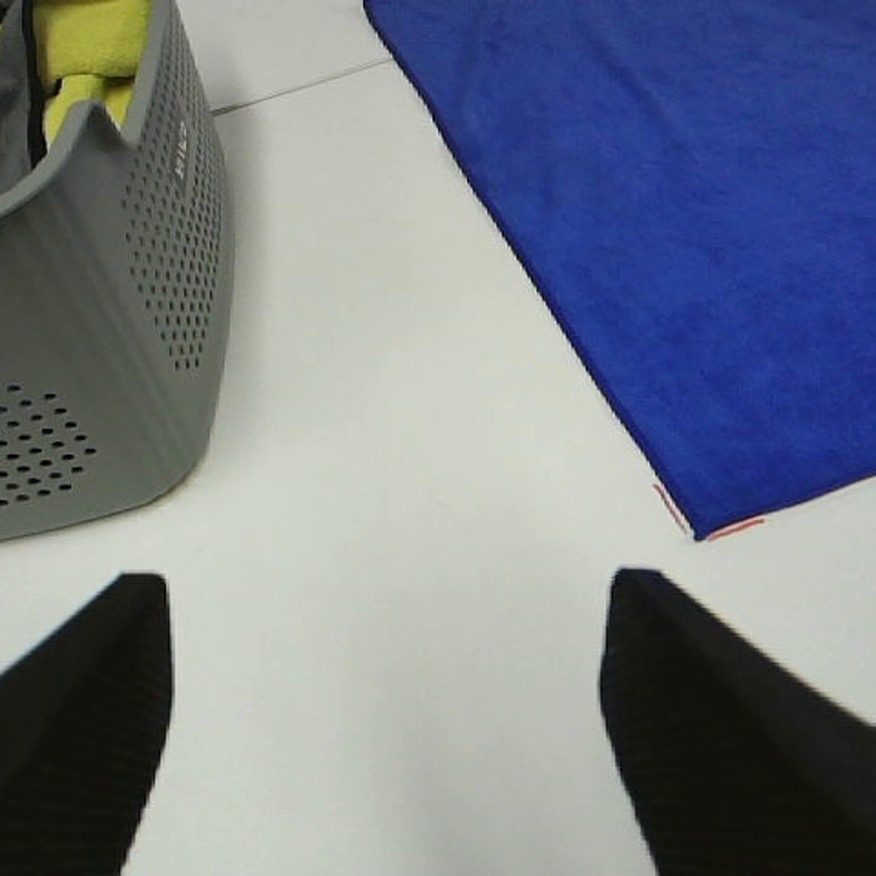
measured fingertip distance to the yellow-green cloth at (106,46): 44.2 cm
